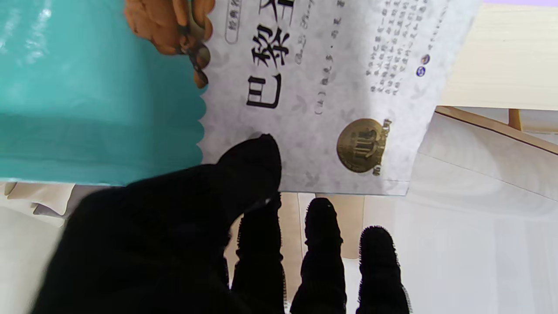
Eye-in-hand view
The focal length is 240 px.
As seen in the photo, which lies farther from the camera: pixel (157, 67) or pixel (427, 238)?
pixel (427, 238)
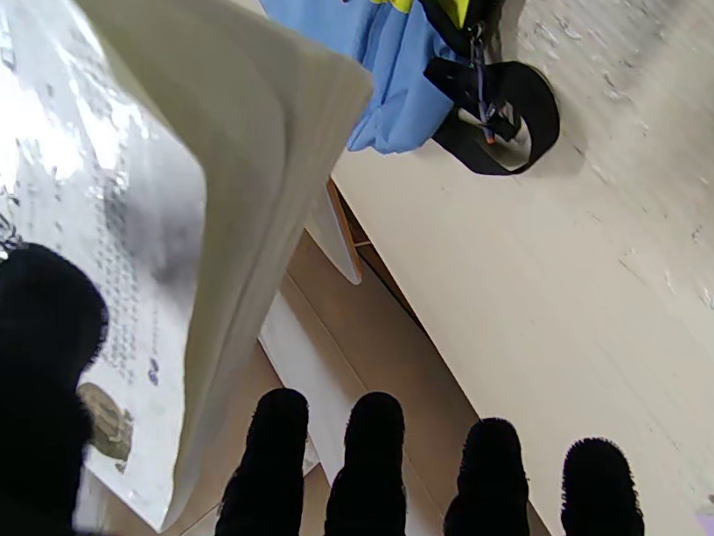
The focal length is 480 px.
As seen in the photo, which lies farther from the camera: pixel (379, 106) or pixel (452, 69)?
pixel (379, 106)
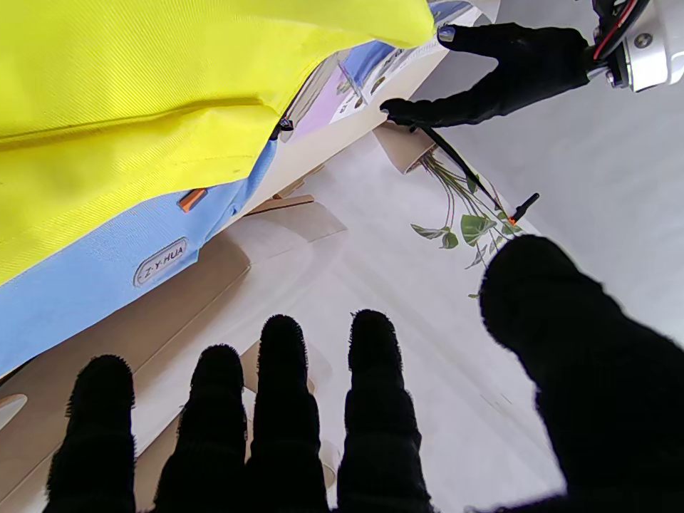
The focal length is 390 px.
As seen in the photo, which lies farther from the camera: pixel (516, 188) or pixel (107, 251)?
pixel (516, 188)
